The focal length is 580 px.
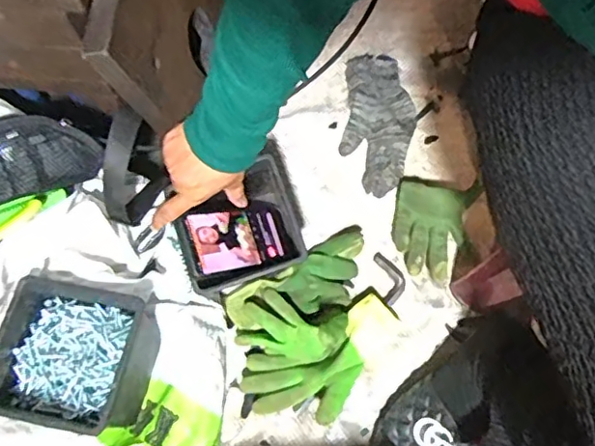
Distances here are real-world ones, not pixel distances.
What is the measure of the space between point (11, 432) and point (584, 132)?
1.944 ft

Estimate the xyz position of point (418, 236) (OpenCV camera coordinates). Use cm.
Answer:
(15.3, 1.8, 73.0)

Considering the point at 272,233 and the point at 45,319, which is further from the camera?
the point at 272,233

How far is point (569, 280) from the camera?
0.322 meters

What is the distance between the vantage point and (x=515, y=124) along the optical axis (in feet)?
1.181

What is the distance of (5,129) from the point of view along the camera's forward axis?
55.5 cm

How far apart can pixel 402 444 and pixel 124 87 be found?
0.473 metres

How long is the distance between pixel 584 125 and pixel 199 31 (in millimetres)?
492

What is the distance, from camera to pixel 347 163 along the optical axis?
2.602 ft

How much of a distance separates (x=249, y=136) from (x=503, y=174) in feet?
0.831

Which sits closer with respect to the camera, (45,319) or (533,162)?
(533,162)

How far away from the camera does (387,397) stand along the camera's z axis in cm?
70.3

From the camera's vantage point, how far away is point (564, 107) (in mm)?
333

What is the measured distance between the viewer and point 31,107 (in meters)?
0.716

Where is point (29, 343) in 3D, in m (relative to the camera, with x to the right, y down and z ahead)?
(-0.265, 0.119, 0.586)

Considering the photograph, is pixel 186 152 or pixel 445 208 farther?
pixel 445 208

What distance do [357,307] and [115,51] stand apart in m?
0.393

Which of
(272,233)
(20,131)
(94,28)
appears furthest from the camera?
(272,233)

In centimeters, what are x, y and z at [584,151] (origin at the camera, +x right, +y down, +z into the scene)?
(15.9, -4.0, 31.8)

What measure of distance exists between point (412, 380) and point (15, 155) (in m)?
0.499

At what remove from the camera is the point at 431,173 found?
78.2 centimetres

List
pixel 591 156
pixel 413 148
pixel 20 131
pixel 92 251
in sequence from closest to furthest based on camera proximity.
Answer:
pixel 591 156, pixel 20 131, pixel 92 251, pixel 413 148

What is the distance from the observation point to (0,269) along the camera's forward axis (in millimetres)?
545
